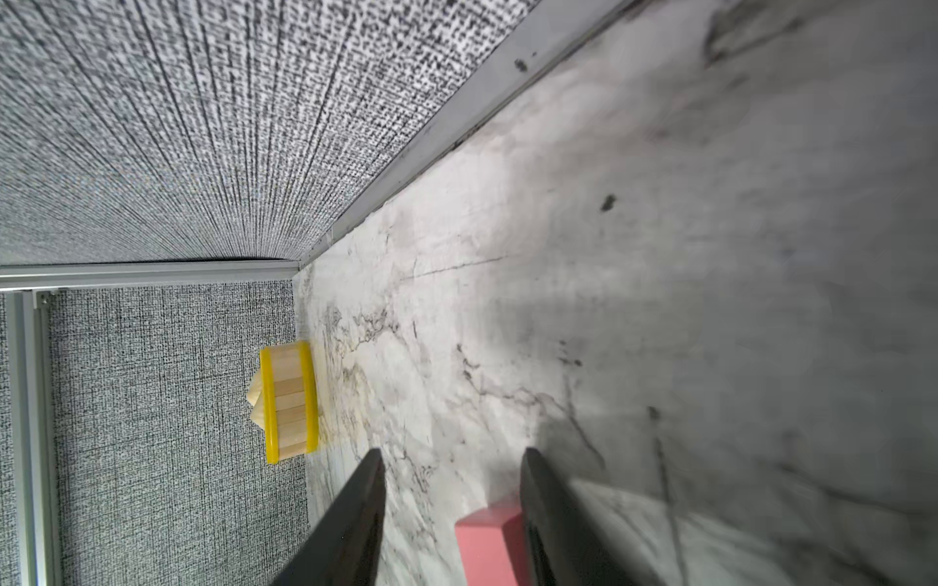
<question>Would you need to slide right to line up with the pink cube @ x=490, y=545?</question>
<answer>yes</answer>
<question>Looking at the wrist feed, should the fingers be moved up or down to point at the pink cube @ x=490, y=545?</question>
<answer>down</answer>
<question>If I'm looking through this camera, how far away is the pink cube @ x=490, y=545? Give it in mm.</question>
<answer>93 millimetres</answer>
